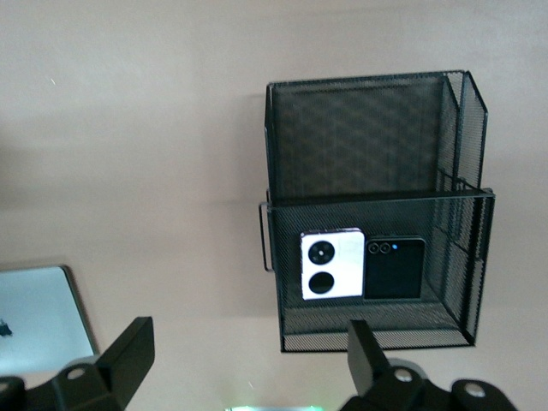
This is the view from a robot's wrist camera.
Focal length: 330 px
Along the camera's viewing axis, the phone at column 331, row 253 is 15.4 inches out.
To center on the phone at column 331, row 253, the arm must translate right.
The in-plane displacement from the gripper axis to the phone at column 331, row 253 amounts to 3.1 inches right and 0.8 inches down.
